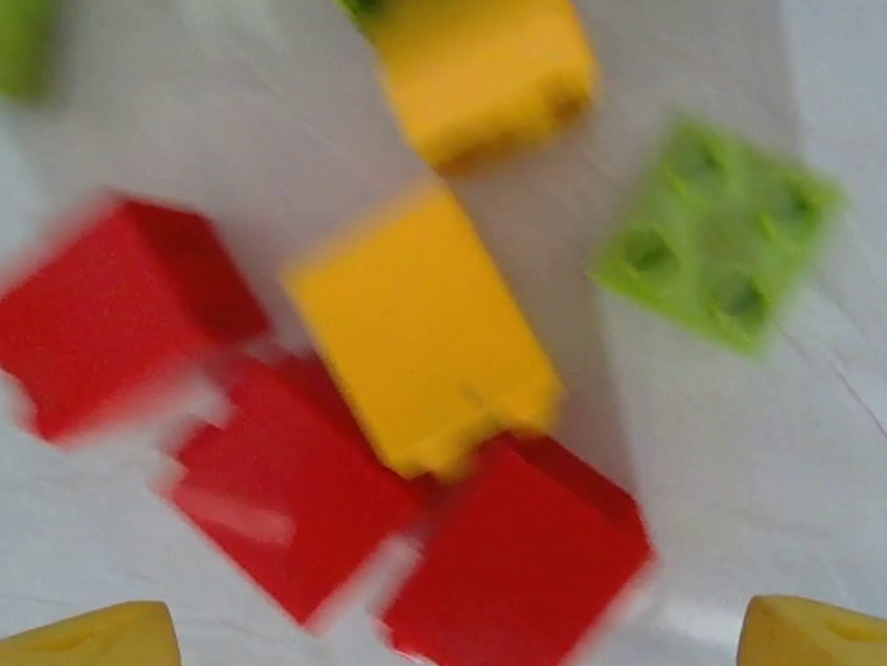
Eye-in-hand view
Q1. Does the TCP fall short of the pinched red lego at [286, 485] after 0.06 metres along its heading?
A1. Nope

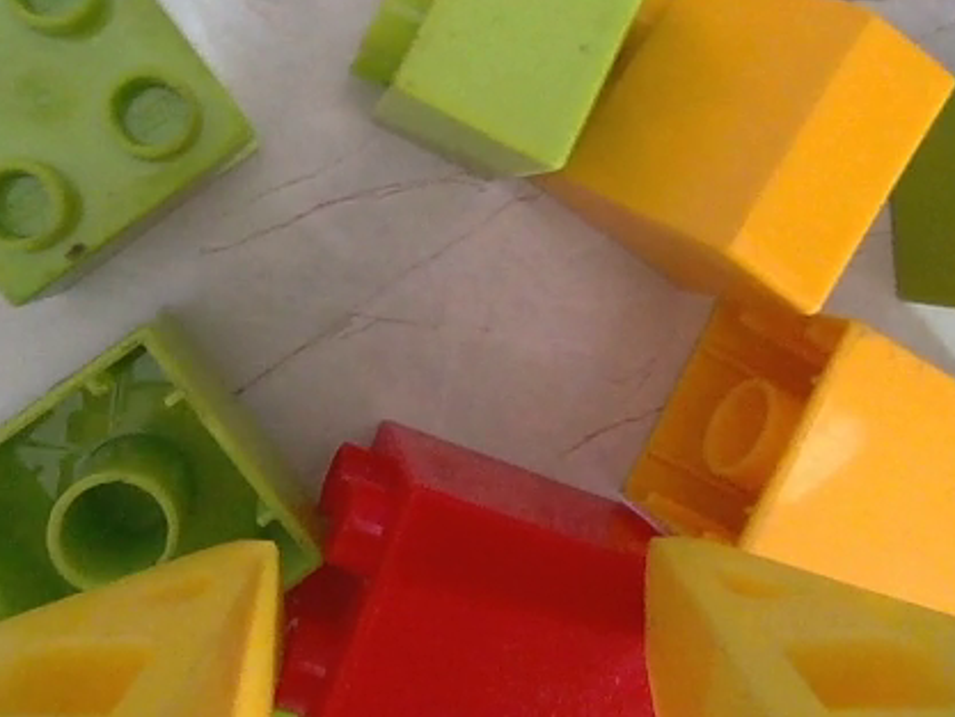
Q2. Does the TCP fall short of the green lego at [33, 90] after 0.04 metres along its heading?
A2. Nope

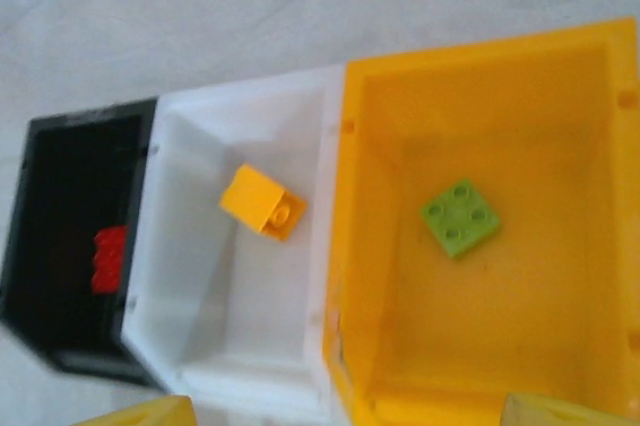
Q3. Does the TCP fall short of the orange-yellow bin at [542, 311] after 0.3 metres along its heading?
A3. Nope

